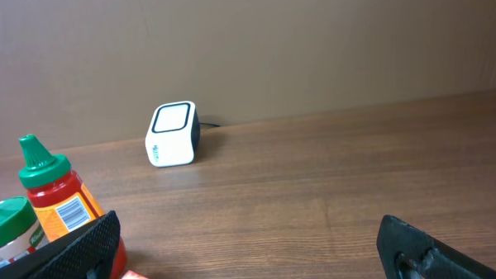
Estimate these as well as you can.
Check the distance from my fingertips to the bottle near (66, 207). Something like 24.0 cm.
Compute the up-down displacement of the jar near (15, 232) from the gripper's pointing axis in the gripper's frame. Around 15.1 cm down, I think.
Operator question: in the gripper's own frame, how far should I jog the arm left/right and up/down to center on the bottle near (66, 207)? You'd move 17.5 cm left and 10.3 cm down.
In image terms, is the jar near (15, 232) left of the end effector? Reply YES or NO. YES
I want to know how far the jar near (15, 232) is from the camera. The jar near (15, 232) sits about 29.0 cm away.
